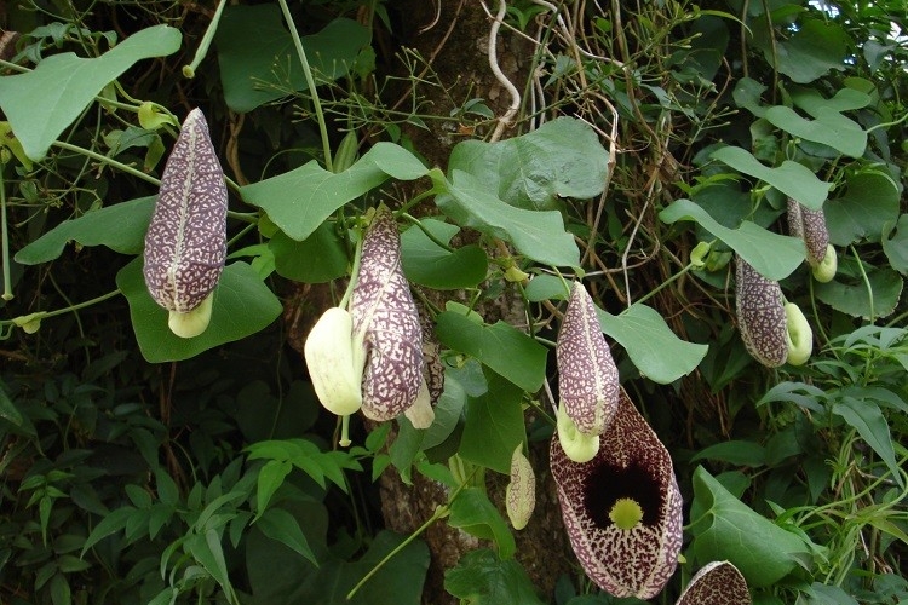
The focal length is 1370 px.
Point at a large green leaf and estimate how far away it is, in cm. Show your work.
Position in the image: (327, 189)
Opposite edges: (262, 208), (417, 160)
Apparent size = sqrt((417 - 262)^2 + (208 - 160)^2) = 162 px
Actual size: about 5.7 cm
Distance from the camera = focal length * actual size / apparent size = 1370 * 5.7 / 162 = 48.2 cm
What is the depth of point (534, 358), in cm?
54.9
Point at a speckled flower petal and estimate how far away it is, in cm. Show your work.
Position in the image: (613, 488)
Opposite edges: (620, 389), (637, 597)
Apparent size = sqrt((637 - 620)^2 + (597 - 389)^2) = 209 px
Actual size: about 8.9 cm
Distance from the camera = focal length * actual size / apparent size = 1370 * 8.9 / 209 = 58.3 cm
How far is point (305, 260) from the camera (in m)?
0.54
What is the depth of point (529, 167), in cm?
59.8
